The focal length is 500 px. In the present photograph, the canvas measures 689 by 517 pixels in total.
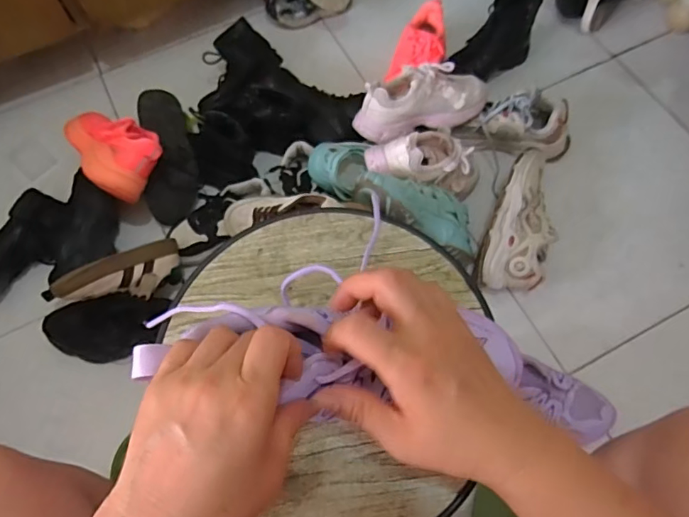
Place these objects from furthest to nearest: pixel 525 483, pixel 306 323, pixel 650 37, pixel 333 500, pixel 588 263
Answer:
pixel 650 37 → pixel 588 263 → pixel 333 500 → pixel 306 323 → pixel 525 483

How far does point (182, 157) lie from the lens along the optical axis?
888 mm

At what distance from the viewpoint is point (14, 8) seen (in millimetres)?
859

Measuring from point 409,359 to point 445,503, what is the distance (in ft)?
0.511

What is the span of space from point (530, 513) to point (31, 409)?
0.787 m

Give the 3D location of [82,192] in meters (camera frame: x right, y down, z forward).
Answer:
(-0.437, -0.109, 0.831)

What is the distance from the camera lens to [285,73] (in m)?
0.976

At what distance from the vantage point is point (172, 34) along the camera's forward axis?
1109 mm

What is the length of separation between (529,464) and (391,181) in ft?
1.747

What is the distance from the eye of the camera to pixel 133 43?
3.538 feet

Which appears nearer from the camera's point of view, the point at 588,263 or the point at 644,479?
the point at 644,479

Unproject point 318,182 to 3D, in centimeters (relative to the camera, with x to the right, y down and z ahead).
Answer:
(-4.4, -12.9, 85.4)

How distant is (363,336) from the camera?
0.890ft

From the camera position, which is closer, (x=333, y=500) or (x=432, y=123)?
(x=333, y=500)

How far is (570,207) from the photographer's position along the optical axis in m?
0.891

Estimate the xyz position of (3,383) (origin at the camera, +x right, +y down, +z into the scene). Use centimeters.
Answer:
(-54.9, 20.0, 80.2)

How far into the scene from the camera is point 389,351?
26.9 centimetres

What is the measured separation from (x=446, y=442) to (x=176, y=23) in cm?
113.0

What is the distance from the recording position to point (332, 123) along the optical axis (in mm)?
895

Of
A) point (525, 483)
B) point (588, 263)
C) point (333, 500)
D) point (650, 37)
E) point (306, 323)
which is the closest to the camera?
point (525, 483)

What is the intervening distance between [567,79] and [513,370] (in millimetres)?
873

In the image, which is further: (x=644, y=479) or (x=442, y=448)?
(x=644, y=479)

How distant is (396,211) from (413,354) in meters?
0.501
